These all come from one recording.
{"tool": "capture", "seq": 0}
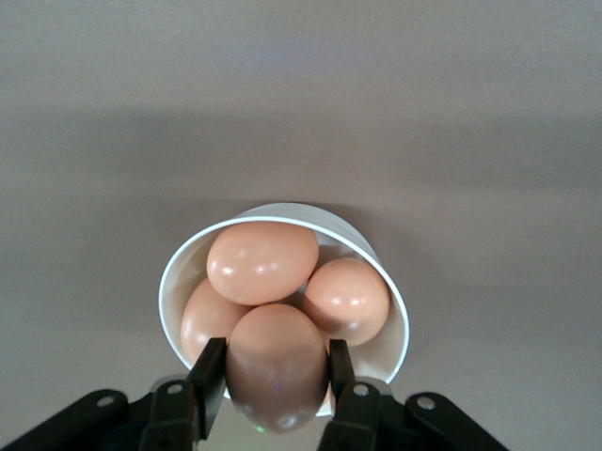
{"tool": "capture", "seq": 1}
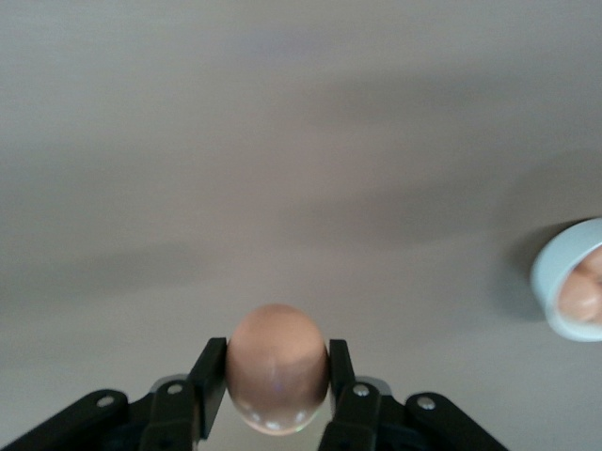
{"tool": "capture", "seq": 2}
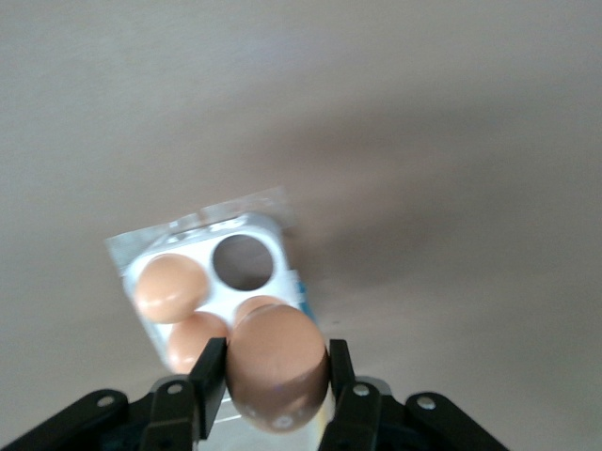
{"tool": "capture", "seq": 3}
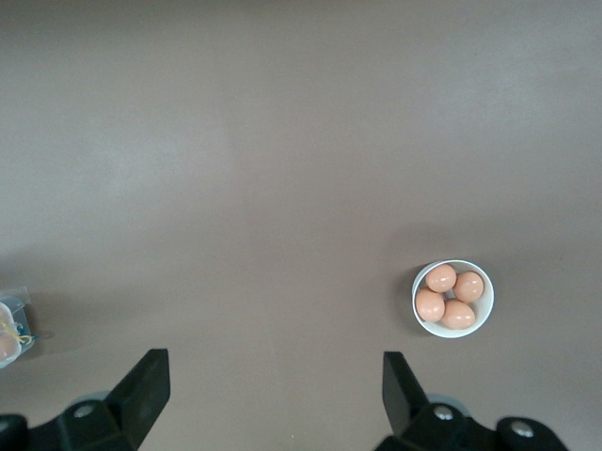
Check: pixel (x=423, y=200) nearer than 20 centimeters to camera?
no
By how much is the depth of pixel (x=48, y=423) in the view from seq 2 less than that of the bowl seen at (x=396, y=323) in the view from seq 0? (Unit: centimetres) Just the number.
7.3
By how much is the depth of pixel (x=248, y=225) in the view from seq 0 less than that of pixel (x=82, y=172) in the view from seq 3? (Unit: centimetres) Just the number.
39.8
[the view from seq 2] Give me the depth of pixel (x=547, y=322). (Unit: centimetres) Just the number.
29.3
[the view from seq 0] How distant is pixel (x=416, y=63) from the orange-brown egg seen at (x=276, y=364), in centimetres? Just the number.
13.8
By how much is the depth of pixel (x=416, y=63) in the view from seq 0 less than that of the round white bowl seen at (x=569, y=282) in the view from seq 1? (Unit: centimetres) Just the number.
15.6
